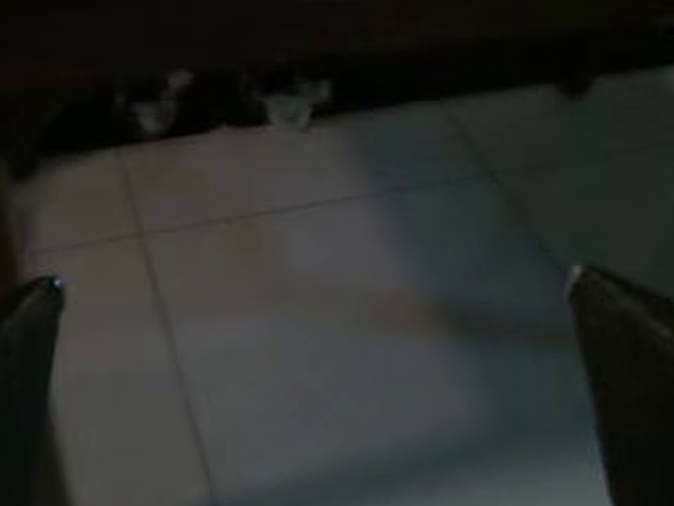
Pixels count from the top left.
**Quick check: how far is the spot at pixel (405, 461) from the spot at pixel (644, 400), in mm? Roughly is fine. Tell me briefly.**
approx 817 millimetres

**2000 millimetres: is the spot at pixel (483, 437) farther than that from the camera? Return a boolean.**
False

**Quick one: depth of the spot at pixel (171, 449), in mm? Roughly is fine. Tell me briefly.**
The camera is 864 millimetres from the spot at pixel (171, 449).

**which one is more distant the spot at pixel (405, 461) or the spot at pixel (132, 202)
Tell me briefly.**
The spot at pixel (132, 202) is deeper.

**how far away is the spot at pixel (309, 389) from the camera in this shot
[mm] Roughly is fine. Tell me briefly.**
Its depth is about 926 millimetres.

